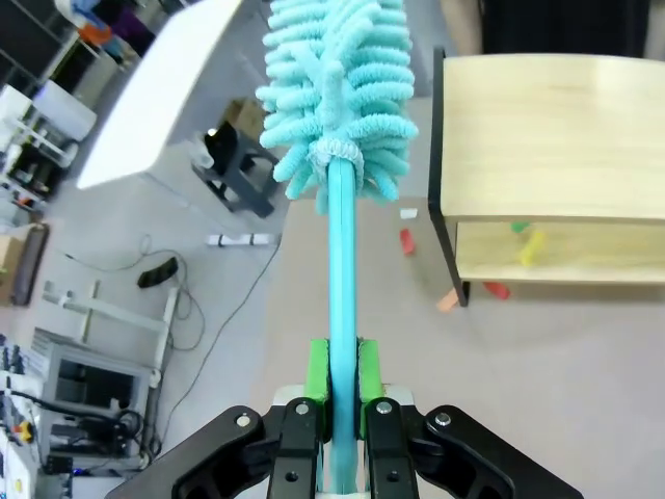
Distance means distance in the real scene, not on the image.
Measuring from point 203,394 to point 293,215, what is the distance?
136.8 cm

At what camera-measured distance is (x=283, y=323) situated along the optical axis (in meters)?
0.736

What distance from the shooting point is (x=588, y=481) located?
0.421m

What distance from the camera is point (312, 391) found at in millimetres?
115

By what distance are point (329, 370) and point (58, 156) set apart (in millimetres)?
5044

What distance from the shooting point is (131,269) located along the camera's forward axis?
92.80 inches

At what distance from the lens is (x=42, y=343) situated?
52.82 inches

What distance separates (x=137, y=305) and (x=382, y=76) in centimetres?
248.6

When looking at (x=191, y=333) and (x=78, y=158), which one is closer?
(x=191, y=333)

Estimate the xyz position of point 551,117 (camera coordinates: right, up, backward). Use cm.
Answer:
(20.0, 13.0, -29.9)

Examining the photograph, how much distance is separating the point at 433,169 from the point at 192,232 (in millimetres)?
2134

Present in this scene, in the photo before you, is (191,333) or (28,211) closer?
(191,333)

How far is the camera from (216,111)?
2.587 metres

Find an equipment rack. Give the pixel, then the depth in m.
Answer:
(73, 375), 1.664 m

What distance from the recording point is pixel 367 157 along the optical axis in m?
0.144

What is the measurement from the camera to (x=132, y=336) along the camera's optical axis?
82.43 inches

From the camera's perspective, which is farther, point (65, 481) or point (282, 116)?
point (65, 481)

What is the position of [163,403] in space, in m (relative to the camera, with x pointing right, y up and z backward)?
(-0.970, -0.819, -1.831)
